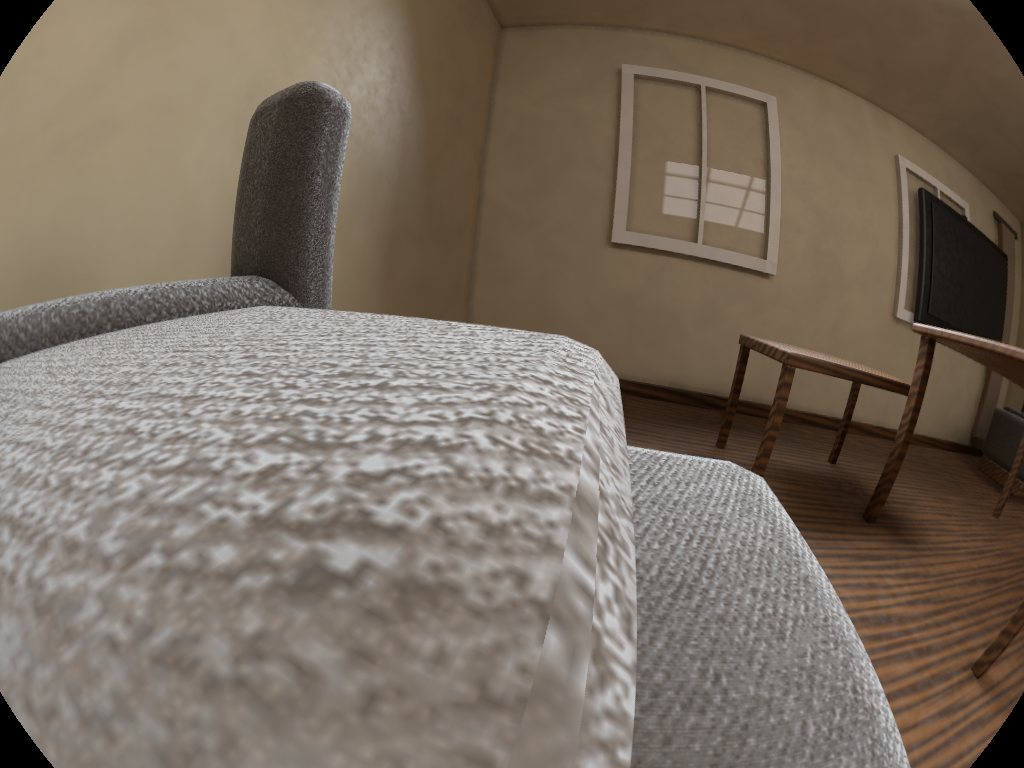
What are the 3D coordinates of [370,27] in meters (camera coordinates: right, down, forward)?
(-0.526, -1.326, 0.791)

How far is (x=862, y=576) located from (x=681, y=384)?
1671mm

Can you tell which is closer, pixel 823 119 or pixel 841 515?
pixel 841 515

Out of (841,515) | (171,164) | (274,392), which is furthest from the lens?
(841,515)

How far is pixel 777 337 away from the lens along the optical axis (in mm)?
1912

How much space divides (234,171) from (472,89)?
1.74 m

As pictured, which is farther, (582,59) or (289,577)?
(582,59)

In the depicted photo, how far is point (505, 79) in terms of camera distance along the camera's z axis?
1.90m

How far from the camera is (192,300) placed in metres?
0.29

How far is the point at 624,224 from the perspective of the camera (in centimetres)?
195.9

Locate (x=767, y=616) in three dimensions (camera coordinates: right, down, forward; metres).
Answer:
(0.155, 0.141, 0.147)

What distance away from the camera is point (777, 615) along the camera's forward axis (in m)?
0.15

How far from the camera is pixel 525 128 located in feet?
6.51

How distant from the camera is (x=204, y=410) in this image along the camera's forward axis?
0.09m

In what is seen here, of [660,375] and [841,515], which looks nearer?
[841,515]

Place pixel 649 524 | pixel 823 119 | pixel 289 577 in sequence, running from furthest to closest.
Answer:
pixel 823 119 > pixel 649 524 > pixel 289 577

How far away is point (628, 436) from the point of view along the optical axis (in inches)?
62.38

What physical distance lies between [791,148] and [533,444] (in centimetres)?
285.8

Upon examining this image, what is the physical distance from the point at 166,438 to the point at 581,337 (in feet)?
7.49

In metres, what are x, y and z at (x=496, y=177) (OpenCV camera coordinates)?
(-0.103, -1.372, 2.123)

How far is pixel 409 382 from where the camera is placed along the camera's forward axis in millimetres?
136

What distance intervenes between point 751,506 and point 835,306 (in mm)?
2558

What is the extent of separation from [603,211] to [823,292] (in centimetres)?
162.5
